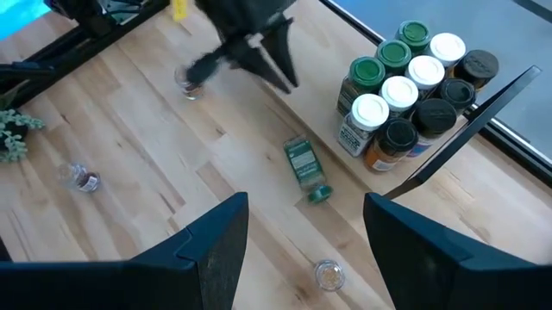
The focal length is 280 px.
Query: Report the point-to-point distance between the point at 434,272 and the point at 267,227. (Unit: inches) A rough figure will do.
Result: 16 inches
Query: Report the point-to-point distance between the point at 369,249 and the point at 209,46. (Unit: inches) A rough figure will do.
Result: 19 inches
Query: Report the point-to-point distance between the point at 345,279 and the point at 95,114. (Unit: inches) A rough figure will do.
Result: 22 inches
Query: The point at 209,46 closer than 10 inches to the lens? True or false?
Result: false
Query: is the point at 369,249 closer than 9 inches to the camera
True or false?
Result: false
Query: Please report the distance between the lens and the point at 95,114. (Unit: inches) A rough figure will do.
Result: 21 inches
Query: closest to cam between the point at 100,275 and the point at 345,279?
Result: the point at 100,275
